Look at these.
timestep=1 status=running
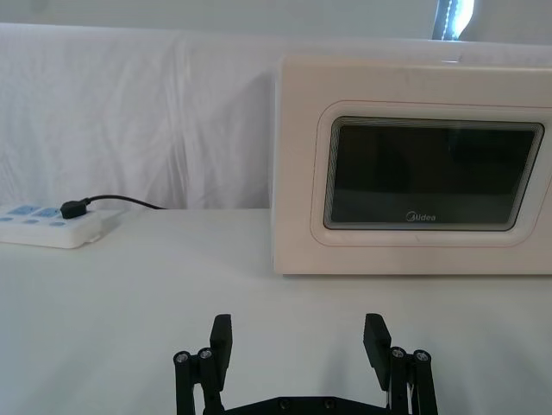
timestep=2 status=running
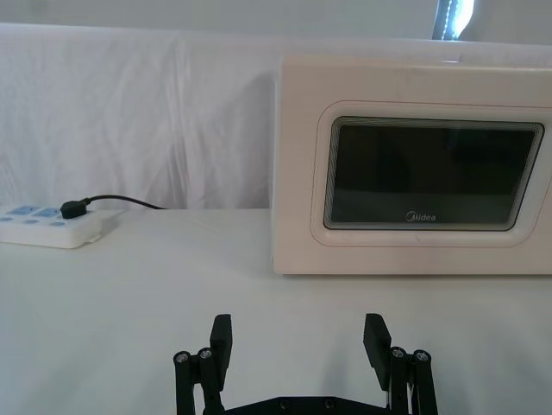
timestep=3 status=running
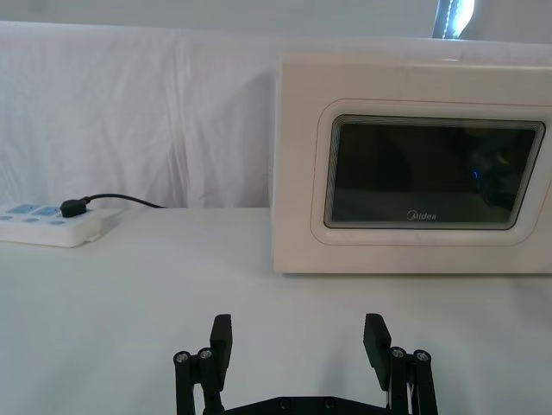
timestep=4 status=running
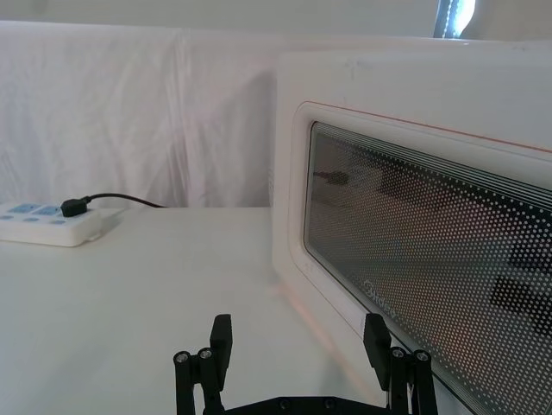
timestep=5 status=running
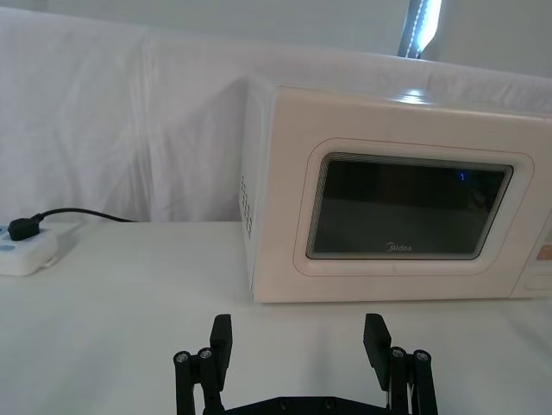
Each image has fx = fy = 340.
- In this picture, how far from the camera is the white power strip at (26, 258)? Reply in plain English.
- Approximately 16.3 inches.
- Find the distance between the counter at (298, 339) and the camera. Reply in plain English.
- Maybe 14.8 inches.
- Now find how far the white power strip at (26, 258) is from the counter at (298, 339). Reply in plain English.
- About 13.4 inches apart.
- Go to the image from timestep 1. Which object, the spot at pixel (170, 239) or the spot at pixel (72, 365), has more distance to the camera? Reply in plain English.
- The spot at pixel (170, 239).
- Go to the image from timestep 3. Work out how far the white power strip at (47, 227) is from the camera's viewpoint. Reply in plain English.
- 18.4 inches.
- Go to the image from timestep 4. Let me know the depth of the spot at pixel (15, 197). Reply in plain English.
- Maybe 25.9 inches.
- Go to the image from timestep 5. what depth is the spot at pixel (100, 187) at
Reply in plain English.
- I'd say 23.8 inches.
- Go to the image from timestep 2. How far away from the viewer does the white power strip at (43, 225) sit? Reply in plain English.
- It's 18.6 inches away.
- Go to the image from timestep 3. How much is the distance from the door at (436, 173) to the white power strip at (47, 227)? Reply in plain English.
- Estimated: 19.9 inches.
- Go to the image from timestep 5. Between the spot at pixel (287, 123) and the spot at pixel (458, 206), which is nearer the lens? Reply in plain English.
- Going with the spot at pixel (287, 123).
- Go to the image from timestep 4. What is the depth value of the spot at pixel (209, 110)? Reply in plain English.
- The spot at pixel (209, 110) sits about 24.8 inches away.
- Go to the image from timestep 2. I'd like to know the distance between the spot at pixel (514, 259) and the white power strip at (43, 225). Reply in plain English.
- About 24.6 inches apart.
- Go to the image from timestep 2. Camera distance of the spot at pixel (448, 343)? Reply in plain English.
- Roughly 12.9 inches from the viewpoint.
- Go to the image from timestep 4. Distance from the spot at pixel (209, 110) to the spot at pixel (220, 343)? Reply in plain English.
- Best guess: 21.2 inches.
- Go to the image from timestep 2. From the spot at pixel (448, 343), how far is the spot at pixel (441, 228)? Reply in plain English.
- About 5.4 inches, straight-line.
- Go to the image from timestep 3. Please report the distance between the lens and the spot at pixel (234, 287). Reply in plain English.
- Close to 15.9 inches.
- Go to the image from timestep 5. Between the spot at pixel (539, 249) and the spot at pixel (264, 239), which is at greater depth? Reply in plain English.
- The spot at pixel (539, 249) is the farther one.
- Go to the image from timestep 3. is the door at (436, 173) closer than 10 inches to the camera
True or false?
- false
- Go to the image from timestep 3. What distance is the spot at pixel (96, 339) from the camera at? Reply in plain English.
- About 12.5 inches from the camera.
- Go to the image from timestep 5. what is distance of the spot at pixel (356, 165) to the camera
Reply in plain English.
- 13.8 inches or so.
